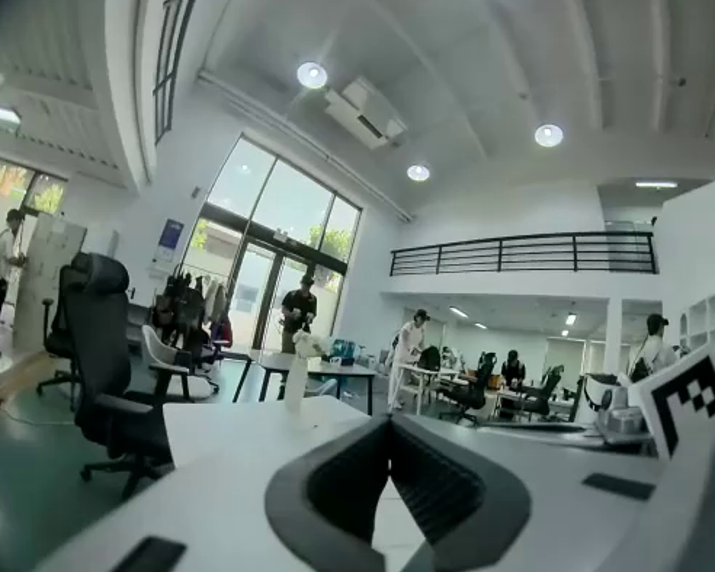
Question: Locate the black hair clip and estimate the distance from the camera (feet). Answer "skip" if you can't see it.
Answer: skip

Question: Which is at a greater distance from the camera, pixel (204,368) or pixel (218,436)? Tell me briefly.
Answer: It's pixel (204,368).

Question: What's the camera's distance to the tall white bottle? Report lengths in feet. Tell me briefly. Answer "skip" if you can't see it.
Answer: The camera is 2.5ft from the tall white bottle.

